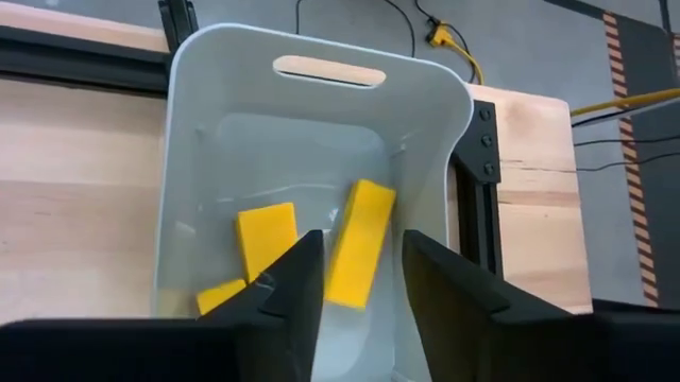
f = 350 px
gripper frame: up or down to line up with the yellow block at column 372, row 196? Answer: Down
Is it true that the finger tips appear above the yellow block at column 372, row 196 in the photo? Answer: No
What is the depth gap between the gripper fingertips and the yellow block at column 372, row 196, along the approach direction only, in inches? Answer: 4.0 inches
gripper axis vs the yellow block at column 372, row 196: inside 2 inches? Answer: Yes
